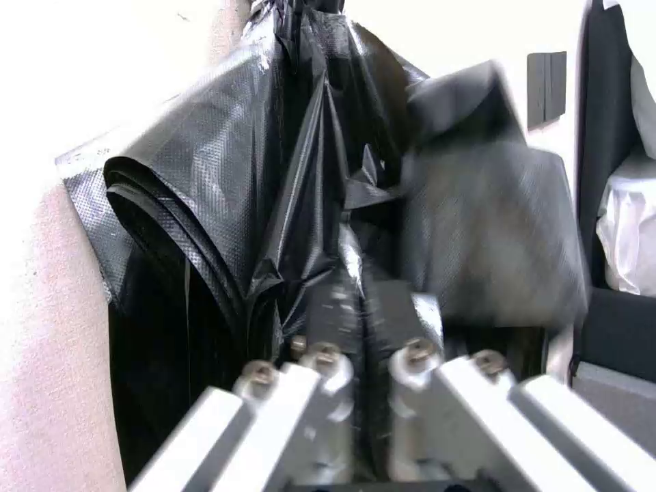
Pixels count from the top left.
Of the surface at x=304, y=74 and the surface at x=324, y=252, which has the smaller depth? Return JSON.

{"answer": "surface at x=324, y=252"}

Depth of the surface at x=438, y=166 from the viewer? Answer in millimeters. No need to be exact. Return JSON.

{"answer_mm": 141}

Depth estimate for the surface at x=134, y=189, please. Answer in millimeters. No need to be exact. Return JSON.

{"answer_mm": 123}

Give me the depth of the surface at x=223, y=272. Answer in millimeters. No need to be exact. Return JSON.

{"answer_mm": 130}

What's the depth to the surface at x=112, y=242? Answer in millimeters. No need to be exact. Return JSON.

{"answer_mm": 164}

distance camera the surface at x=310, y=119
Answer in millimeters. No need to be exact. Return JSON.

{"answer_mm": 145}

